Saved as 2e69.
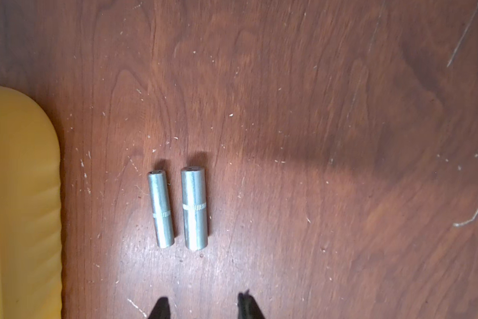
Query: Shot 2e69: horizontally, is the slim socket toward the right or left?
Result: left
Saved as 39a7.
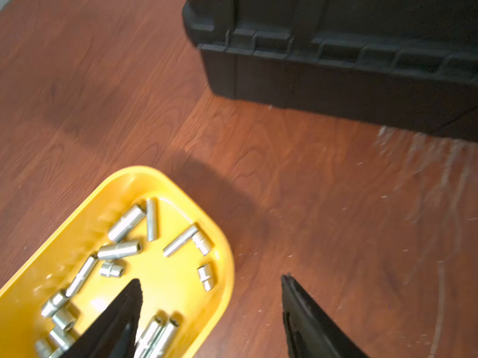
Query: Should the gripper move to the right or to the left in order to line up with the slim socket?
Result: left
